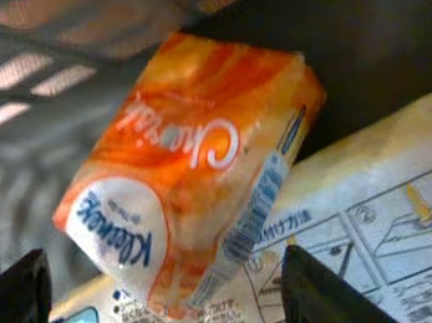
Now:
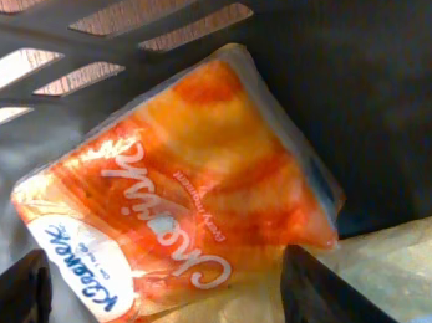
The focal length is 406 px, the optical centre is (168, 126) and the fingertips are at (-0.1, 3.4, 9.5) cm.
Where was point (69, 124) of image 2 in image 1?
[56, 121]
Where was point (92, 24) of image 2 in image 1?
[72, 35]
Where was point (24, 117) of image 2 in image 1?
[21, 116]
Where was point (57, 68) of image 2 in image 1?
[48, 70]
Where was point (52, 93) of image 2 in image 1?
[43, 94]
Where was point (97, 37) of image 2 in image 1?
[74, 49]
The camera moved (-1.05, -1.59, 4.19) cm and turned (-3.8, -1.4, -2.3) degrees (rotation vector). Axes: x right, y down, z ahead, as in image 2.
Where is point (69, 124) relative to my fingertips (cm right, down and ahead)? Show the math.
Match in image 1: (56, 121)
Lens distortion: small
With the camera's turn undone = (56, 121) rotated by (3.8, 1.4, 2.3) degrees = (67, 90)
Parallax in y = 90 - 124 = -34 px
Pixels from centre = 90 - 126 = -36 px
Depth = (focal length × move down - pixels from centre × move ahead) / parallax = (406 × (-1.59) - (-36) × 4.19) / (-34) = (-645.54 - (-150.84)) / (-34) = -494.7 / (-34) = 14.5 cm
Right of the camera = (x - centre x) × depth / focal length = (69 - 168) × 14.5 / 406 = -3.5 cm
Down from the camera = (y - centre y) × depth / focal length = (124 - 126) × 14.5 / 406 = -0.1 cm
Offset = (right, down, depth) - fingertips = (-3.5, -0.1, 14.5) - (-0.1, 3.4, 9.5) = (-3.4, -3.5, 5.0) cm
If I closed now, would that point be between the fingertips? no
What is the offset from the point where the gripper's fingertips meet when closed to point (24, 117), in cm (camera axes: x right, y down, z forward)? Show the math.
Match in image 1: (21, 116)
Lens distortion: small
With the camera's turn undone = (21, 116) rotated by (3.8, 1.4, 2.3) degrees = (33, 83)
Parallax in y = 83 - 117 = -34 px
Pixels from centre = 83 - 126 = -43 px
Depth = (focal length × move down - pixels from centre × move ahead) / parallax = (406 × (-1.59) - (-43) × 4.19) / (-34) = (-645.54 - (-180.17)) / (-34) = -465.37 / (-34) = 13.7 cm
Right of the camera = (x - centre x) × depth / focal length = (24 - 168) × 13.7 / 406 = -4.9 cm
Down from the camera = (y - centre y) × depth / focal length = (117 - 126) × 13.7 / 406 = -0.3 cm
Offset = (right, down, depth) - fingertips = (-4.9, -0.3, 13.7) - (-0.1, 3.4, 9.5) = (-4.8, -3.7, 4.2) cm
If I closed now, would that point be between the fingertips? no
